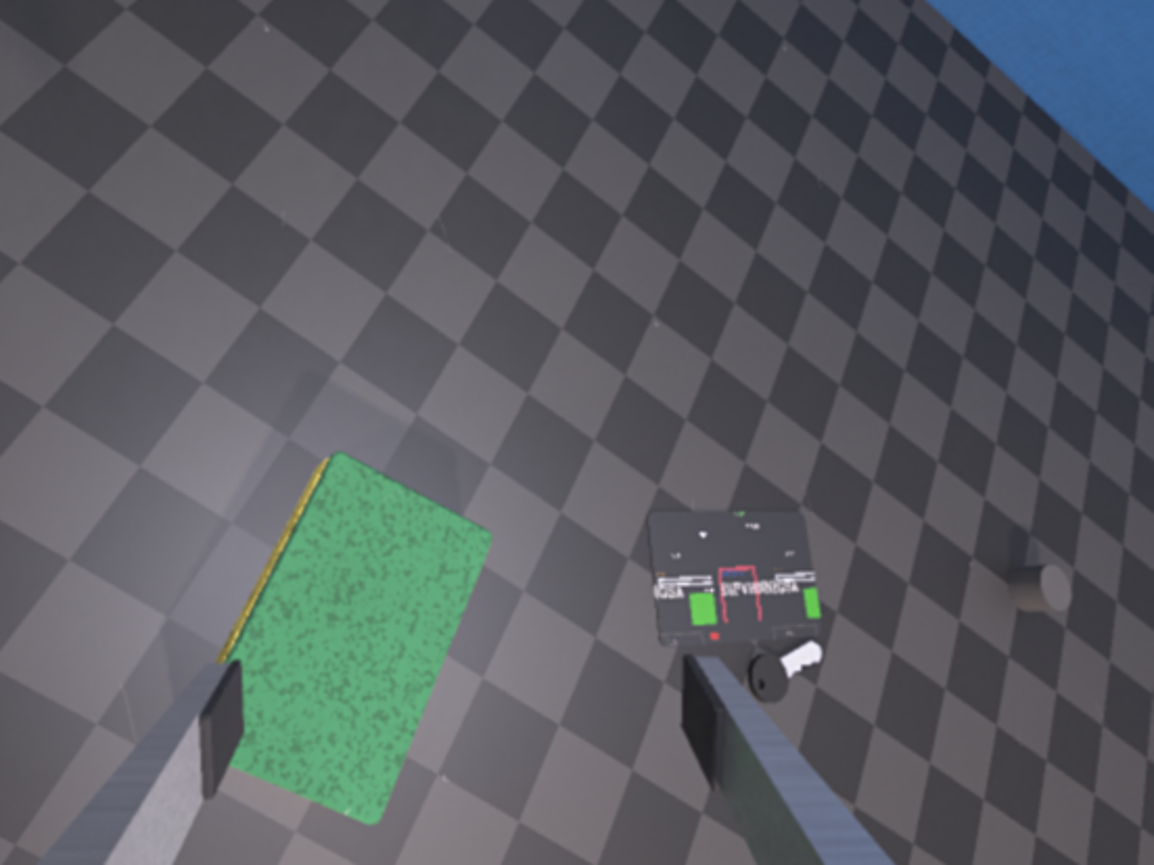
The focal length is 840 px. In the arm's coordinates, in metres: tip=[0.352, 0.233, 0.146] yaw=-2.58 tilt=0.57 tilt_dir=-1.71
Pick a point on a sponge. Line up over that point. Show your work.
Sponge: pixel (350, 636)
Going straight down, the gripper lands at: (309, 669)
Offset right in the image: about 0.012 m
Offset up in the image: about 0.009 m
Image right, in the arm's axes = (cos(yaw), sin(yaw)) = (cos(-2.58), sin(-2.58)) = (-0.846, -0.533)
Image up, in the arm's axes = (-sin(yaw), cos(yaw)) = (0.533, -0.846)
Move = offset right * image right + offset up * image up = 0.012 * (-0.846, -0.533) + 0.009 * (0.533, -0.846) = (-0.005, -0.014) m
New position = tip + move = (0.352, 0.233) + (-0.005, -0.014) = (0.347, 0.219) m
Distance to move = sqrt((-0.005)^2 + (-0.014)^2) = 0.015 m
Lined up to begin with (within 0.02 m)? 0.015 < 0.02, so yes
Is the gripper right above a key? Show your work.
Key: pixel (778, 671)
Going straight down, the gripper lands at: (309, 669)
Offset right in the image: about 0.202 m
Offset up in the image: about -0.007 m
Image right, in the arm's axes = (cos(yaw), sin(yaw)) = (cos(-2.58), sin(-2.58)) = (-0.846, -0.533)
Image up, in the arm's axes = (-sin(yaw), cos(yaw)) = (0.533, -0.846)
Move = offset right * image right + offset up * image up = 0.202 * (-0.846, -0.533) + (-0.007) * (0.533, -0.846) = (-0.175, -0.102) m
New position = tip + move = (0.352, 0.233) + (-0.175, -0.102) = (0.177, 0.131) m
Distance to move = sqrt((-0.175)^2 + (-0.102)^2) = 0.203 m
Lined up (within 0.02 m)? 0.203 >= 0.02, so no
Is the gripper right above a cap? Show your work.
Cap: pixel (1040, 588)
Going straight down, the gripper lands at: (309, 669)
Offset right in the image: about 0.360 m
Offset up in the image: about 0.028 m
Image right, in the arm's axes = (cos(yaw), sin(yaw)) = (cos(-2.58), sin(-2.58)) = (-0.846, -0.533)
Image up, in the arm's axes = (-sin(yaw), cos(yaw)) = (0.533, -0.846)
Move = offset right * image right + offset up * image up = 0.360 * (-0.846, -0.533) + 0.028 * (0.533, -0.846) = (-0.290, -0.216) m
New position = tip + move = (0.352, 0.233) + (-0.290, -0.216) = (0.062, 0.017) m
Distance to move = sqrt((-0.290)^2 + (-0.216)^2) = 0.362 m
Lined up (within 0.02 m)? 0.362 >= 0.02, so no
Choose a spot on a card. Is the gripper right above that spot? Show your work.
Card: pixel (732, 577)
Going straight down, the gripper lands at: (309, 669)
Offset right in the image: about 0.185 m
Offset up in the image: about 0.031 m
Image right, in the arm's axes = (cos(yaw), sin(yaw)) = (cos(-2.58), sin(-2.58)) = (-0.846, -0.533)
Image up, in the arm's axes = (-sin(yaw), cos(yaw)) = (0.533, -0.846)
Move = offset right * image right + offset up * image up = 0.185 * (-0.846, -0.533) + 0.031 * (0.533, -0.846) = (-0.140, -0.125) m
New position = tip + move = (0.352, 0.233) + (-0.140, -0.125) = (0.212, 0.108) m
Distance to move = sqrt((-0.140)^2 + (-0.125)^2) = 0.188 m
Lined up (within 0.02 m)? 0.188 >= 0.02, so no
